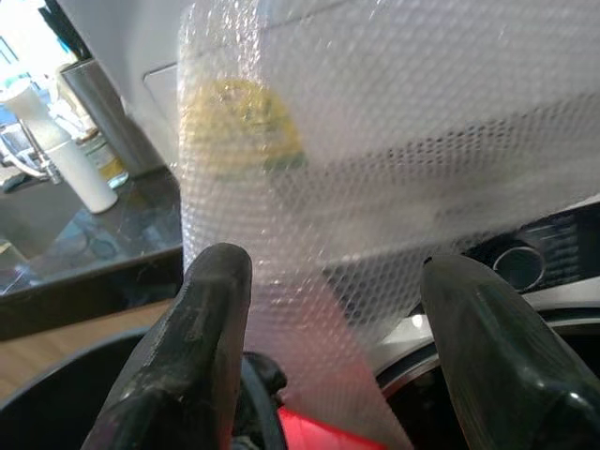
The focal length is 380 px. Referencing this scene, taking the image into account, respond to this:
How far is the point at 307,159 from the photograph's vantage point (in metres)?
0.272

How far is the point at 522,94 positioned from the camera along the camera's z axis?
244mm

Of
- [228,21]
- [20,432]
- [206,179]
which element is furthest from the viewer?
[20,432]

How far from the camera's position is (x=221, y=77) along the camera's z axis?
9.34 inches

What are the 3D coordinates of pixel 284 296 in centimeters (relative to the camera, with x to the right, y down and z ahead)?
(-1.4, 5.6, 30.9)

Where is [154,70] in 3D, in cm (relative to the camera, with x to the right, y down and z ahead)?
(-9.7, -10.5, 24.6)

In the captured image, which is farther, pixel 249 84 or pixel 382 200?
pixel 382 200

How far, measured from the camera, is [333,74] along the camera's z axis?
0.768 feet

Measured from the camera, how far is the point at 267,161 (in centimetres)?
26.7

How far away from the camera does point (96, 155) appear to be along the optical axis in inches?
29.93

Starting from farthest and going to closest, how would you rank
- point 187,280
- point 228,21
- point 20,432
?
point 20,432 → point 228,21 → point 187,280

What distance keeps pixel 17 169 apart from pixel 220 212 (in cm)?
90.8

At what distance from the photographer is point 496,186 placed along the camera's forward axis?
0.996 feet

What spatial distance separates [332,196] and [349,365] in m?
0.163

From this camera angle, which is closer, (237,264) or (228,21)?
(237,264)

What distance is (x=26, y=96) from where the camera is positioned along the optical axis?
633 millimetres

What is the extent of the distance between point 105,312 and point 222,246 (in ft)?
1.910

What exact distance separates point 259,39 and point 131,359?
0.689ft

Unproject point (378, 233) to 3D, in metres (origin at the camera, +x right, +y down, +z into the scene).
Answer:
(0.066, 0.004, 0.323)

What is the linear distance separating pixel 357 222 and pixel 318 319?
0.291 feet

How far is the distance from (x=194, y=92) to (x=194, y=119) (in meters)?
0.018

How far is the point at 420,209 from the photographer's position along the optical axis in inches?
12.43
